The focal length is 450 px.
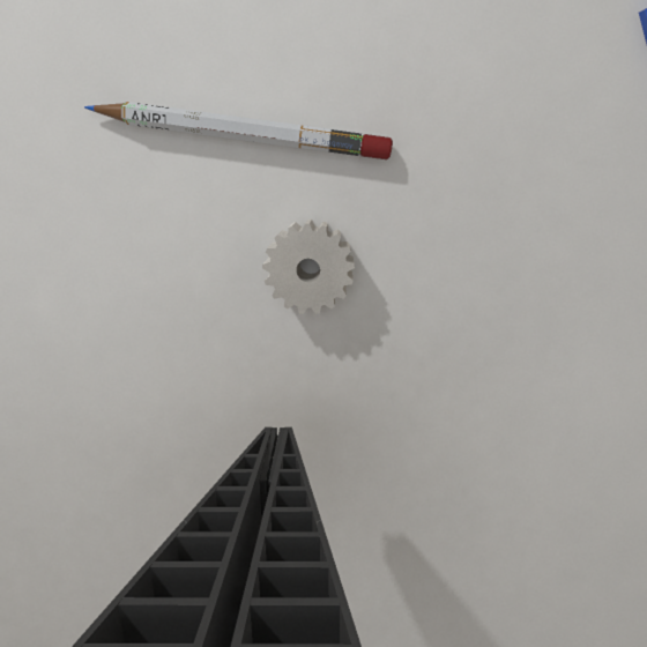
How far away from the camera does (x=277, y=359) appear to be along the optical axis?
21.9cm

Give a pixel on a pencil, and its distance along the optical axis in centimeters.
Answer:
[247,129], 17.9 centimeters

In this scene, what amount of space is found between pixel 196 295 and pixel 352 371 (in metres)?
0.082

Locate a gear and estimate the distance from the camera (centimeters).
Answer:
(302, 281), 18.9 centimeters

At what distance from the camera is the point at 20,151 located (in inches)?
7.59

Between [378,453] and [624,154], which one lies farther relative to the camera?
[378,453]

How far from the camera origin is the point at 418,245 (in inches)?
7.83

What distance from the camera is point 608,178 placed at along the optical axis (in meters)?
0.187

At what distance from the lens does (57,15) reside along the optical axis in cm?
17.6

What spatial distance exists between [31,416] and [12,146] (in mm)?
132

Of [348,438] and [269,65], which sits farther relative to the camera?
[348,438]

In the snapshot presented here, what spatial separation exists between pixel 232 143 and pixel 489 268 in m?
0.123

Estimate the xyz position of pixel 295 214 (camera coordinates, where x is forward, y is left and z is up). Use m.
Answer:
(0.197, 0.012, 0.047)

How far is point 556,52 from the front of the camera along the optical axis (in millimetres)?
174

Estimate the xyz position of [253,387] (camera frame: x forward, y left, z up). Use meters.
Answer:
(0.224, 0.035, -0.032)

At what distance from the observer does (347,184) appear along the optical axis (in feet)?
0.630

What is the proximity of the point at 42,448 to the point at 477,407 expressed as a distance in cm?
22.8

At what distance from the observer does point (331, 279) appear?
7.39 inches
